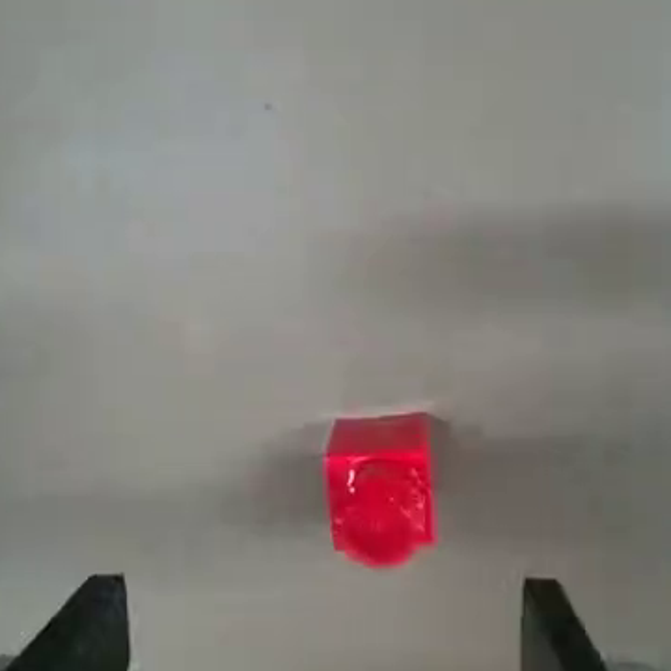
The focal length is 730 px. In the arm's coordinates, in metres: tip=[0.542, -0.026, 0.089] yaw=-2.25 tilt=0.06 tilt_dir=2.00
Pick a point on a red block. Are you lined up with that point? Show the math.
Red block: pixel (379, 489)
Where the gripper would land: (347, 496)
Error right in the image ≈ 0.010 m
Error up in the image ≈ 0.003 m
Image right, in the arm's axes = (cos(yaw), sin(yaw)) = (cos(-2.25), sin(-2.25)) = (-0.628, -0.778)
Image up, in the arm's axes = (-sin(yaw), cos(yaw)) = (0.778, -0.628)
Move = error right × image right + error up × image up = 0.010 × (-0.628, -0.778) + 0.003 × (0.778, -0.628) = (-0.004, -0.010) m
New position = tip + move = (0.542, -0.026) + (-0.004, -0.010) = (0.538, -0.036) m
Distance to move = √((-0.004)² + (-0.010)²) = 0.011 m
Lined up (within 0.02 m)? 0.011 < 0.02, so yes
